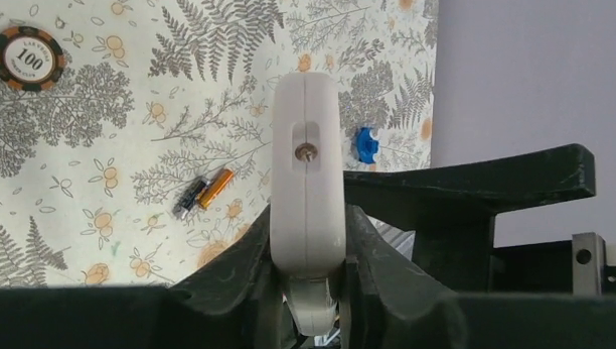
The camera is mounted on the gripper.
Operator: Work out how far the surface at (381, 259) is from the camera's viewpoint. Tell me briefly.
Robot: Relative to the camera, the surface at (381, 259) sits at a depth of 100 millimetres.
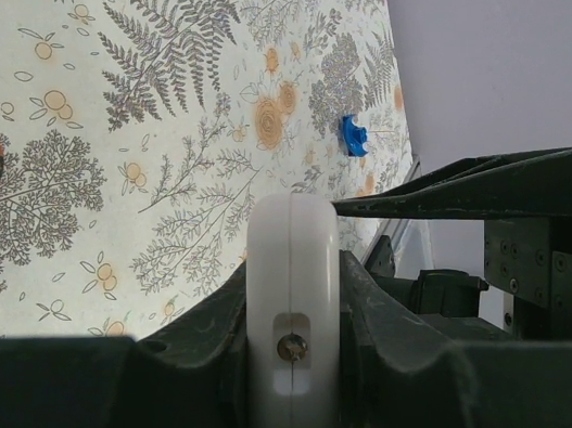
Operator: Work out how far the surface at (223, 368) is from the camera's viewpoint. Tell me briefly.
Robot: Relative to the camera, the surface at (223, 368) sits at a depth of 71 millimetres.
